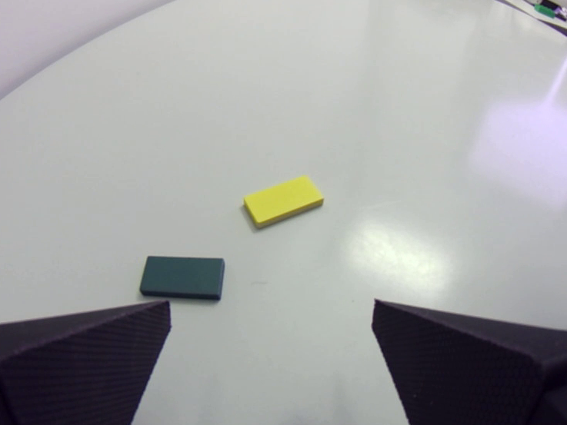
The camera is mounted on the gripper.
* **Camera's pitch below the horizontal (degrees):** 51 degrees
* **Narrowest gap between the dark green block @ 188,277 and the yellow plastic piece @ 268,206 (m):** 0.029 m
